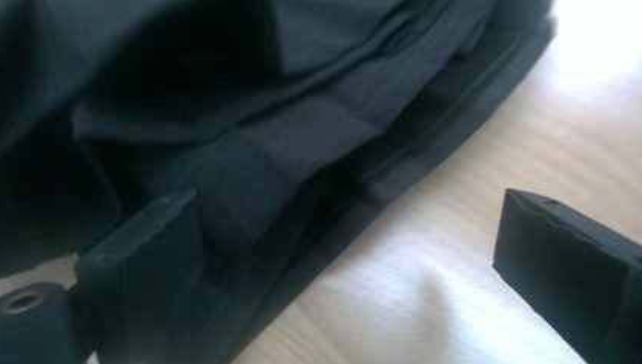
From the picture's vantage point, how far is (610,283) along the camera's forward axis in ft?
0.194

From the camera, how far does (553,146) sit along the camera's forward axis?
162 millimetres

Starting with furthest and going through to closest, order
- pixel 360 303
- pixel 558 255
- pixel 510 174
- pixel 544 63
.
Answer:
pixel 544 63, pixel 510 174, pixel 360 303, pixel 558 255

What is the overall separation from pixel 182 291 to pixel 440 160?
0.344ft

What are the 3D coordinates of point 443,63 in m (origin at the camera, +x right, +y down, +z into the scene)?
(0.054, -0.052, 0.148)

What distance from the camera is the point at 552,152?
0.160m

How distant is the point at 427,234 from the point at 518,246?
64 millimetres

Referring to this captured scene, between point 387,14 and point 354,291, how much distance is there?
12.0 cm

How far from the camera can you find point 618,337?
0.194 feet

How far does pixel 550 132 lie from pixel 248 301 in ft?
0.533

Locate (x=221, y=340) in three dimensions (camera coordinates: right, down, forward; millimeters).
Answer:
(-30, 48, 99)

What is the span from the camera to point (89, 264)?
0.055m

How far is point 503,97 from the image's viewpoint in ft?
0.502

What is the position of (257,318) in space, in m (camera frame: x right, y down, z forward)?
(-0.021, 0.044, 0.108)

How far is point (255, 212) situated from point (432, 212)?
0.082 meters

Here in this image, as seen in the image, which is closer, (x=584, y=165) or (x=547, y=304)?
(x=547, y=304)

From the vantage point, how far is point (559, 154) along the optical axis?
0.525ft

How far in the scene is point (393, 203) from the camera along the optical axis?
15.0 centimetres

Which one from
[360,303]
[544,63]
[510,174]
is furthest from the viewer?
[544,63]

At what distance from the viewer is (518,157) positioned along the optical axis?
160 millimetres

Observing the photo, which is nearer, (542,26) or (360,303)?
(360,303)

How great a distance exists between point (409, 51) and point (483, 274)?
0.099m
